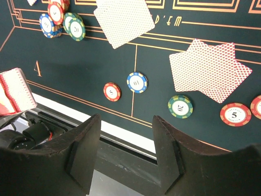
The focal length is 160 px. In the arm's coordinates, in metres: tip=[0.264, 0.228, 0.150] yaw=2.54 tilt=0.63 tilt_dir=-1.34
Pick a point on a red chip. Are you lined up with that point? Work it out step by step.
Red chip: at (111, 91)
Spot straight below the gripper: (169, 74)
Gap right in the image ≈ -0.113 m
Gap up in the image ≈ -0.053 m
Image right, in the arm's axes = (cos(yaw), sin(yaw)) = (cos(2.54), sin(2.54)) = (-0.824, 0.566)
Image up, in the arm's axes = (-sin(yaw), cos(yaw)) = (-0.566, -0.824)
Move = gap right × image right + gap up × image up = -0.113 × (-0.824, 0.566) + (-0.053) × (-0.566, -0.824) = (0.123, -0.020) m
Target = tip + move = (0.264, 0.228) + (0.123, -0.020) = (0.387, 0.208) m
Distance to move = √(0.123² + (-0.020)²) = 0.125 m
Lined up (within 0.02 m)? 0.125 ≥ 0.02, so no
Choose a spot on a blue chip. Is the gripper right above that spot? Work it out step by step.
Blue chip: at (136, 82)
Spot straight below the gripper: (169, 74)
Gap right in the image ≈ -0.057 m
Gap up in the image ≈ -0.022 m
Image right, in the arm's axes = (cos(yaw), sin(yaw)) = (cos(2.54), sin(2.54)) = (-0.824, 0.566)
Image up, in the arm's axes = (-sin(yaw), cos(yaw)) = (-0.566, -0.824)
Move = gap right × image right + gap up × image up = -0.057 × (-0.824, 0.566) + (-0.022) × (-0.566, -0.824) = (0.059, -0.014) m
Target = tip + move = (0.264, 0.228) + (0.059, -0.014) = (0.323, 0.214) m
Distance to move = √(0.059² + (-0.014)²) = 0.061 m
Lined up (within 0.02 m)? 0.061 ≥ 0.02, so no
